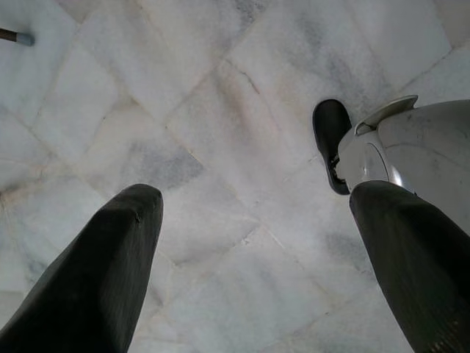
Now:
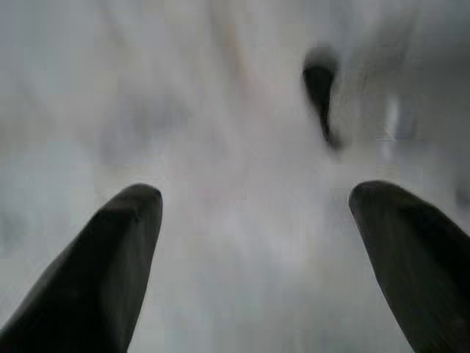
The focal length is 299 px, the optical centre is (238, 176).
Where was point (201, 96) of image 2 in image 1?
[217, 146]
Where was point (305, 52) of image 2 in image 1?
[314, 106]
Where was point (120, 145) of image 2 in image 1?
hidden
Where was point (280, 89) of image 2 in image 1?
[291, 139]
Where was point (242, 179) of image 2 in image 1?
[256, 222]
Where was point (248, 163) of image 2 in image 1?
[262, 207]
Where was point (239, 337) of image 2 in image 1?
out of view
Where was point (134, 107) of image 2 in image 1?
[153, 155]
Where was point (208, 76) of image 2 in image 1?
[223, 128]
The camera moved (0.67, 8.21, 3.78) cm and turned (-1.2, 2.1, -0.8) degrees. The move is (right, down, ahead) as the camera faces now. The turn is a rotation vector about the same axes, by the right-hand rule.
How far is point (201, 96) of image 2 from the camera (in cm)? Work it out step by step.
Match in image 1: (217, 146)
Lens distortion: small
With the camera's turn undone = (217, 146) rotated by (1.2, -2.1, 0.8) degrees = (206, 139)
Shift in y = 139 - 96 = 43 px
Pixels from centre = 139 - 176 = -37 px
Depth = (focal length × move down - pixels from centre × move ahead) / shift = (299 × 8.21 - (-37) × 3.78) / 43 = (2454.79 - (-139.86)) / 43 = 2594.65 / 43 = 60.3 cm
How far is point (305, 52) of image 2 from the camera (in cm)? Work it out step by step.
Match in image 1: (314, 106)
Lens distortion: small
With the camera's turn undone = (314, 106) rotated by (1.2, -2.1, 0.8) degrees = (304, 101)
Shift in y = 101 - 52 = 49 px
Pixels from centre = 101 - 176 = -75 px
Depth = (focal length × move down - pixels from centre × move ahead) / shift = (299 × 8.21 - (-75) × 3.78) / 49 = (2454.79 - (-283.5)) / 49 = 2738.29 / 49 = 55.9 cm
